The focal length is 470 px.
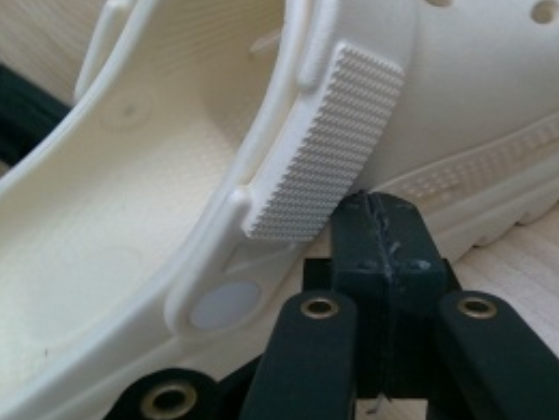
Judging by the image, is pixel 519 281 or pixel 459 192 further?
pixel 519 281

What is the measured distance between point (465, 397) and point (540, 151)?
0.229ft

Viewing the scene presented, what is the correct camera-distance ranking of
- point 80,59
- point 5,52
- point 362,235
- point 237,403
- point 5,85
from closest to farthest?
1. point 237,403
2. point 362,235
3. point 5,85
4. point 80,59
5. point 5,52

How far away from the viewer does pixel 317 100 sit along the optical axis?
3.49 inches

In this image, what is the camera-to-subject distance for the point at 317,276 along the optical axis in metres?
0.087

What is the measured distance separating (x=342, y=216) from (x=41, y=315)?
10.1 centimetres

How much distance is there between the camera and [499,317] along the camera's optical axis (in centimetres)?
6.7

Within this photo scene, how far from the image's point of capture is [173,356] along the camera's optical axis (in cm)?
10.0

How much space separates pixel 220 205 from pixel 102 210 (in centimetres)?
8.2

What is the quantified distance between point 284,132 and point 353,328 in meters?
0.044

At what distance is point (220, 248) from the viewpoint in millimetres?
84

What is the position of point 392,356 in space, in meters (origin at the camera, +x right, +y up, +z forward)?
(0.019, -0.025, 0.078)

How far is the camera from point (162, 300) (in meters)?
0.090

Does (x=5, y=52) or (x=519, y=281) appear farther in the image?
(x=5, y=52)

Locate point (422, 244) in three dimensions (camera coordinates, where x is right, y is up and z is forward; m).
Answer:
(0.026, -0.006, 0.082)

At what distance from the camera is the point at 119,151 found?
149 millimetres

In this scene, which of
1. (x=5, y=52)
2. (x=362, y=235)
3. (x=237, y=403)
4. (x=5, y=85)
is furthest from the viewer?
(x=5, y=52)

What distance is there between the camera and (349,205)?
9.6cm

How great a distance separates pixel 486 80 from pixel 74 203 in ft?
0.406

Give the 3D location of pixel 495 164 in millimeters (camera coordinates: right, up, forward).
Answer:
(48, 10, 100)

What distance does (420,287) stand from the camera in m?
0.075

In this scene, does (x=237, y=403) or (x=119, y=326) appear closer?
(x=237, y=403)

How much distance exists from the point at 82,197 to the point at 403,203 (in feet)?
0.337
